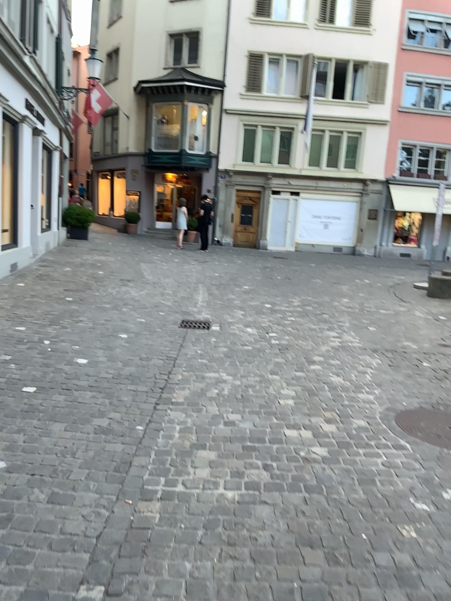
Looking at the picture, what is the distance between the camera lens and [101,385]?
3.71 meters

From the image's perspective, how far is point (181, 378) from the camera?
4047 millimetres

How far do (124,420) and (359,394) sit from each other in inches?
71.8

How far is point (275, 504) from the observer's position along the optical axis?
235 cm

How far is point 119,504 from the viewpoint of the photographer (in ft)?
7.43

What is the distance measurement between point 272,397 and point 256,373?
21.2 inches

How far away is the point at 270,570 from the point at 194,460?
908mm

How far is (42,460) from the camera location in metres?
2.59

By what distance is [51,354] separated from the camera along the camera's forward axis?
4277 millimetres

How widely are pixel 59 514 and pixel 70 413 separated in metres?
1.06

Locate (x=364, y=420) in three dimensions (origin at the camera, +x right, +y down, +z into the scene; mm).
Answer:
(947, 858, 3406)

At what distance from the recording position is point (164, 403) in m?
3.48

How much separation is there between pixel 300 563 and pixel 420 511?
0.75m

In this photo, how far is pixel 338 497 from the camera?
2.44 metres

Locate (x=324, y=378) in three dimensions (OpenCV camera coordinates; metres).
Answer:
(0.84, 0.71, 4.22)

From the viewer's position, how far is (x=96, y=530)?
81.8 inches

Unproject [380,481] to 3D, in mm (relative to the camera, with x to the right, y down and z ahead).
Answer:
(814, 978, 2619)
